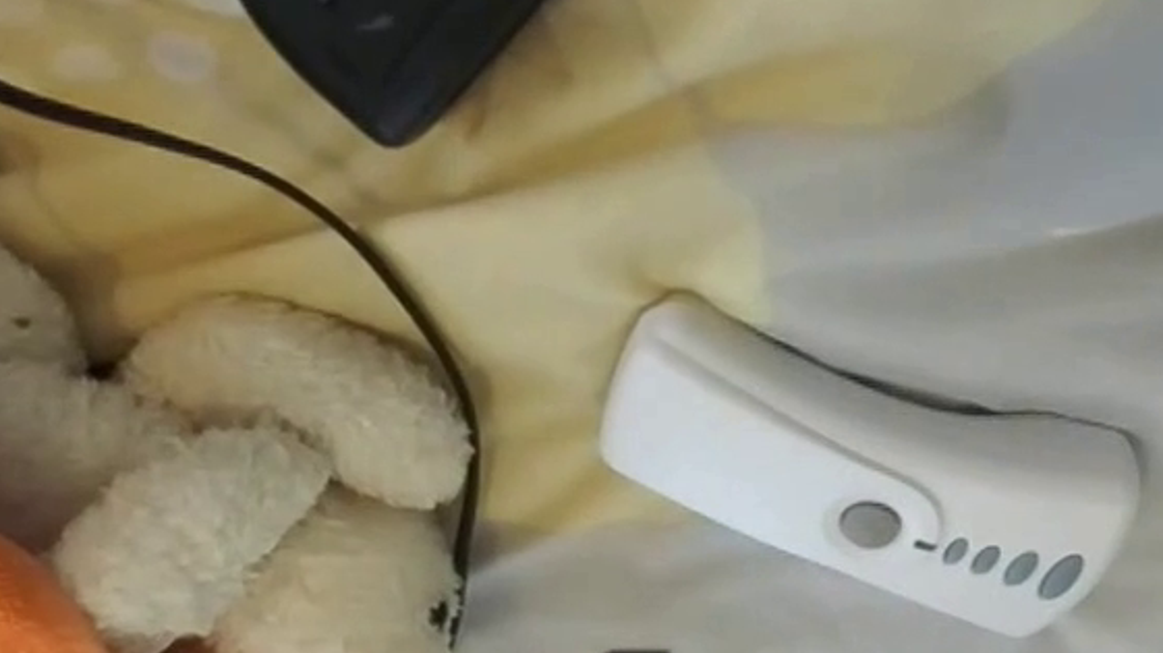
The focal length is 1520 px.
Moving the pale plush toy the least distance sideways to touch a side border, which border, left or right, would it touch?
Left.
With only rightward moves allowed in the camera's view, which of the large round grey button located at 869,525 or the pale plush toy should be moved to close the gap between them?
The pale plush toy.
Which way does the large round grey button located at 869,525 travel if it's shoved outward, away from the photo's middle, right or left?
Right.
